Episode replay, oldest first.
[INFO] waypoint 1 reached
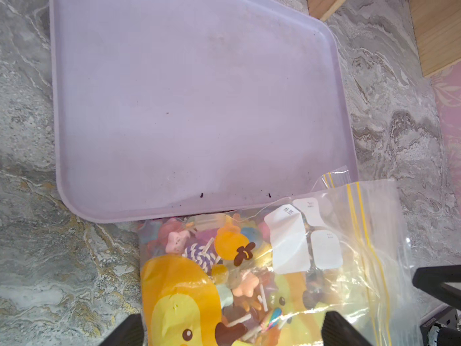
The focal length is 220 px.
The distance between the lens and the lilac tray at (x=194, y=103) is 246mm.
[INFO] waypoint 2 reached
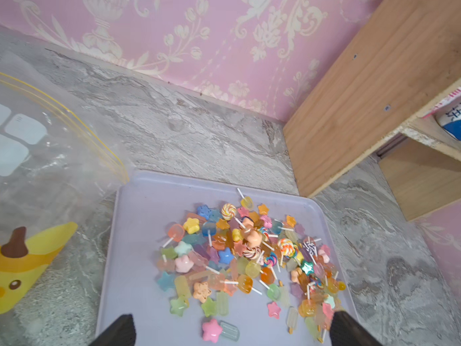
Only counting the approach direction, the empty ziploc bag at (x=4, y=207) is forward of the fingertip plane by 97mm.
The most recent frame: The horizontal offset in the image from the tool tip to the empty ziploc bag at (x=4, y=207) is 187mm to the left.
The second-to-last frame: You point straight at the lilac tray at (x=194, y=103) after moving 43mm to the left and 62mm up.
